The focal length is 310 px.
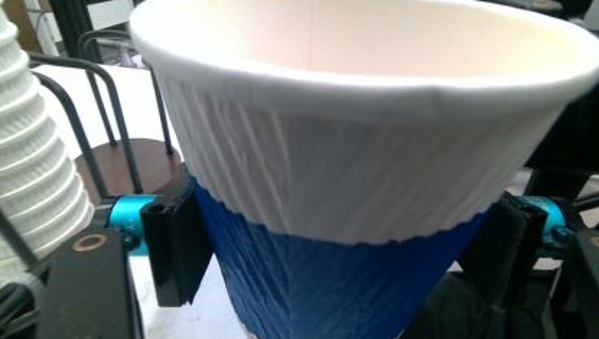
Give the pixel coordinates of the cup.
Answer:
[339,214]

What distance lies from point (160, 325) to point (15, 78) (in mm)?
164

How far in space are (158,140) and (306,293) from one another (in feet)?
1.10

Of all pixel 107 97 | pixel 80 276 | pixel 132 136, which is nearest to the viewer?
pixel 80 276

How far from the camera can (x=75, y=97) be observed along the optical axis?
17.57 inches

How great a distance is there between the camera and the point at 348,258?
0.06m

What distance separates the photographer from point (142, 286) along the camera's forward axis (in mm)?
225

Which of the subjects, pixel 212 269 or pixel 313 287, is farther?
pixel 212 269

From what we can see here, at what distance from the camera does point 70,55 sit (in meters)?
1.16

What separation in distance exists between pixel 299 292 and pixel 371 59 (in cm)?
9.2

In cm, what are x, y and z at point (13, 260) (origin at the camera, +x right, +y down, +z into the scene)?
(-17.0, 5.4, 18.4)

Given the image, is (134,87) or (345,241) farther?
(134,87)

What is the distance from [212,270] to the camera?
9.48 inches

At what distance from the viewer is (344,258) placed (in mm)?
61

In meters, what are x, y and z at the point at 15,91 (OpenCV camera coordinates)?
(-0.144, -0.039, 0.157)

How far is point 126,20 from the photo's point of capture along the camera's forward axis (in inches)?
89.09

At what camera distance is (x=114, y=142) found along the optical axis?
33.7 cm
